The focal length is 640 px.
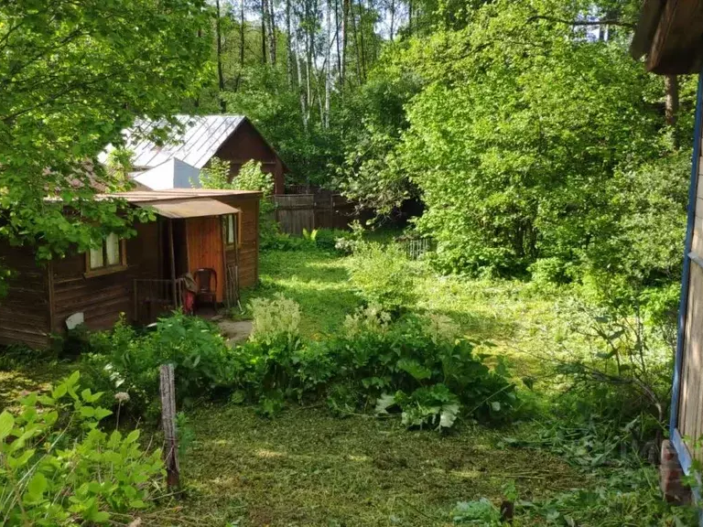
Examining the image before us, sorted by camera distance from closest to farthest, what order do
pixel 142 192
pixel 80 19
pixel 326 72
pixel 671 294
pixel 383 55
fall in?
pixel 80 19 < pixel 671 294 < pixel 142 192 < pixel 383 55 < pixel 326 72

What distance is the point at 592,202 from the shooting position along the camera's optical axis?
12558mm

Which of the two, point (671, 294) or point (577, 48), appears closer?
point (671, 294)

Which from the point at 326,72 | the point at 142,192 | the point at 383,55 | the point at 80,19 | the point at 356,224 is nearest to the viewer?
the point at 80,19

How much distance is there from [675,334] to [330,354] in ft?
16.1

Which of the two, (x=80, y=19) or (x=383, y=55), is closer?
(x=80, y=19)

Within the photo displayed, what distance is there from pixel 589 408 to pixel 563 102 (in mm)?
8300

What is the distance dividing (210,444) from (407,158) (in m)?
13.1

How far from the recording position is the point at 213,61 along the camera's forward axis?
8.03 metres

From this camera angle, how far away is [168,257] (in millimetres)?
12242

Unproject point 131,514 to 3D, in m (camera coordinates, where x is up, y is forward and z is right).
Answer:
(-1.56, 3.97, -1.37)

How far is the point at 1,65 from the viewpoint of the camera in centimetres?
657

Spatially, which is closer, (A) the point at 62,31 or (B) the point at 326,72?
(A) the point at 62,31

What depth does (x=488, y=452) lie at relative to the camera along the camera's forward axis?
5.97 meters

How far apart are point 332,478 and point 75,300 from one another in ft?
21.0

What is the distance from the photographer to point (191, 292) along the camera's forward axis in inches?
478

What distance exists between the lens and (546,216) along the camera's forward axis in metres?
13.4

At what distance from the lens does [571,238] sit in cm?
1337

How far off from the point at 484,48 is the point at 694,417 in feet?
38.4

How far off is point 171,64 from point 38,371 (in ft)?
15.8

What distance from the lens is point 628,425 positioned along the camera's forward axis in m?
5.68

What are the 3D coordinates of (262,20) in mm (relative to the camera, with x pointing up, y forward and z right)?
(14911, 39405, -5481)

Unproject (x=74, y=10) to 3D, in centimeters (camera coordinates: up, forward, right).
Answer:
(264, 666, -289)
